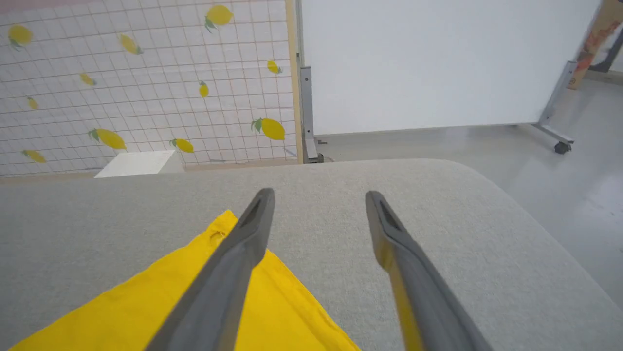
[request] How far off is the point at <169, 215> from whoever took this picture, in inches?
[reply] The distance from the camera to the point at <169, 215> comes out to 12 inches.
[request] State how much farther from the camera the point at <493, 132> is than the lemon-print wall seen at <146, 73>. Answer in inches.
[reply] Measured from the camera, the point at <493, 132> sits behind the lemon-print wall seen at <146, 73> by 19 inches.
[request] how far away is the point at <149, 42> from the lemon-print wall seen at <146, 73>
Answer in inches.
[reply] The real-world distance between the lemon-print wall seen at <146, 73> and the point at <149, 42> is approximately 4 inches.
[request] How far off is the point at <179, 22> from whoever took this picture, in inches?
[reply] The estimated depth of the point at <179, 22> from the camera is 26 inches.
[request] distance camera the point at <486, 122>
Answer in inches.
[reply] Measured from the camera, the point at <486, 122> is 45 inches away.
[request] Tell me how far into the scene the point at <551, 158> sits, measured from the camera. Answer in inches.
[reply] In this image, the depth of the point at <551, 158> is roughly 40 inches.
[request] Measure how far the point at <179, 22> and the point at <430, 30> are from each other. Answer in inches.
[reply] In the real scene, the point at <179, 22> and the point at <430, 30> are separated by 34 inches, point to point.
